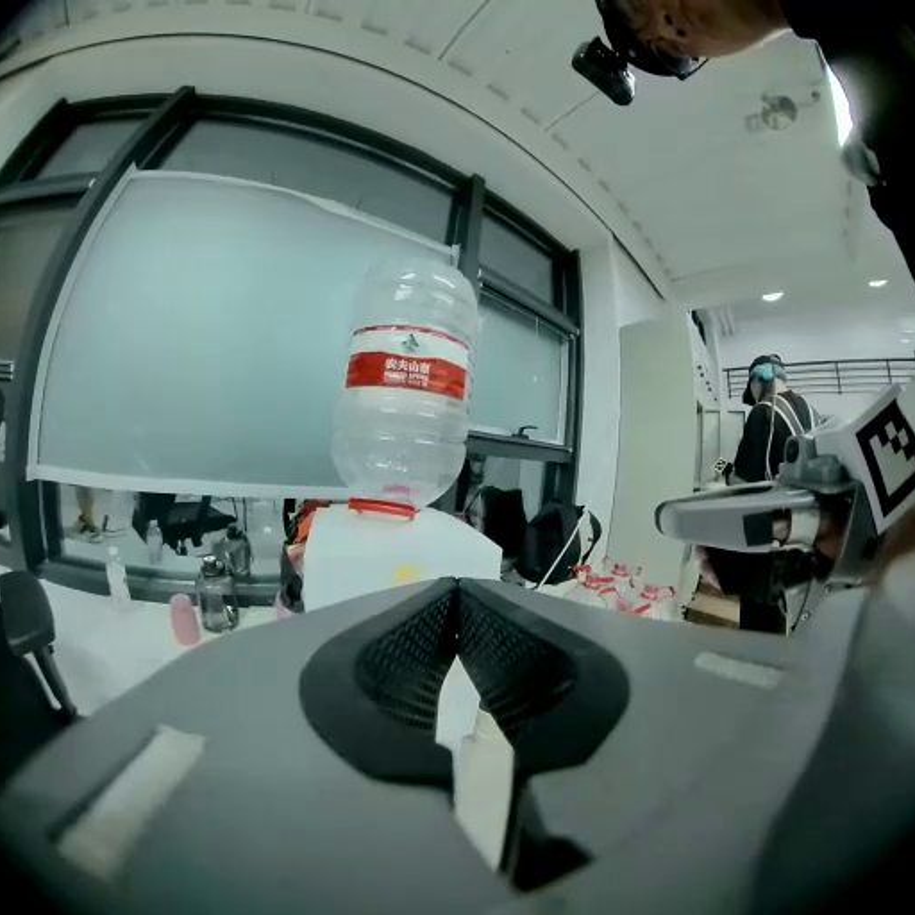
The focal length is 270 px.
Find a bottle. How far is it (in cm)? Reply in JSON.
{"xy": [401, 385], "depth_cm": 37.8}
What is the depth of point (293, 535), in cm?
82.1
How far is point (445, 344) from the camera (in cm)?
39.6
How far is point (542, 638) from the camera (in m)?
0.060
